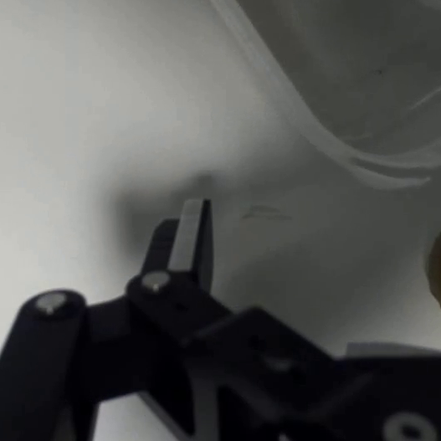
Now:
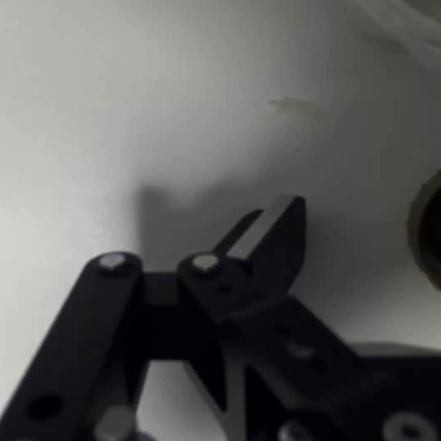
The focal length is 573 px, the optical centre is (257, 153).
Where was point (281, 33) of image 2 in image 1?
[244, 148]
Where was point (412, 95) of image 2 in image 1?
[364, 198]
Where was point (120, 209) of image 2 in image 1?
hidden
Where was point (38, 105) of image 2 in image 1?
[25, 221]
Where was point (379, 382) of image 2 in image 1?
on the gripper
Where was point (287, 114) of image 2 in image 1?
[252, 219]
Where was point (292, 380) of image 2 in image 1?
on the gripper
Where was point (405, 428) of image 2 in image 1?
on the gripper
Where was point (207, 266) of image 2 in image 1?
on the gripper
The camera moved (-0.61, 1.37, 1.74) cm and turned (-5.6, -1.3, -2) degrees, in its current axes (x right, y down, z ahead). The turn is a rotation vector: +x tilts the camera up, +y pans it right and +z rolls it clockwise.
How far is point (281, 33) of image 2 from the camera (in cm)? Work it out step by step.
In image 1: (244, 148)
Lens distortion: small
With the camera's turn undone = (244, 148) rotated by (5.6, 1.3, 2) degrees = (258, 92)
Shift in y = 92 - 33 = 59 px
Pixels from centre = 92 - 153 = -61 px
Depth = (focal length * move down - pixels from centre * move ahead) / shift = (573 * 1.37 - (-61) * 1.74) / 59 = (785.01 - (-106.14)) / 59 = 891.15 / 59 = 15.1 cm
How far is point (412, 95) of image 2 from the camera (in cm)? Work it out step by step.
In image 1: (364, 198)
Lens distortion: small
With the camera's turn undone = (364, 198) rotated by (5.6, 1.3, 2) degrees = (376, 146)
Shift in y = 146 - 95 = 51 px
Pixels from centre = 146 - 153 = -7 px
Depth = (focal length * move down - pixels from centre * move ahead) / shift = (573 * 1.37 - (-7) * 1.74) / 51 = (785.01 - (-12.18)) / 51 = 797.19 / 51 = 15.6 cm
